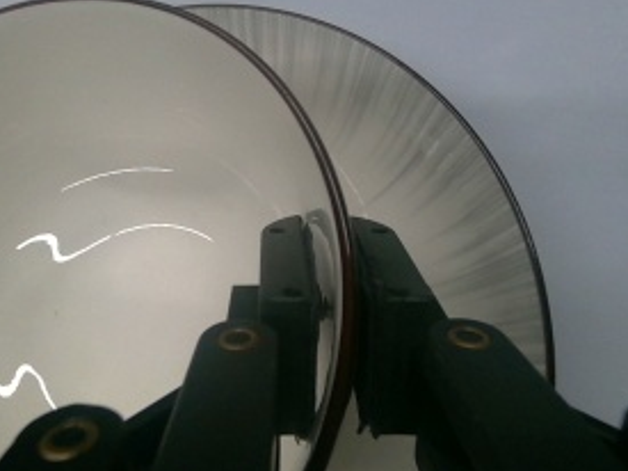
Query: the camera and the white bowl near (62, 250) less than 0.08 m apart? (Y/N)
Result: N
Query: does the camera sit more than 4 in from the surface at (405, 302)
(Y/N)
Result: N
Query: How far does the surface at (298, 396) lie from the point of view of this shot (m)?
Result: around 0.073 m
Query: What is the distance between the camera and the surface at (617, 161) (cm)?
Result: around 14.7 cm
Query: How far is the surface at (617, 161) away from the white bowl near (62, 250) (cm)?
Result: around 16.6 cm
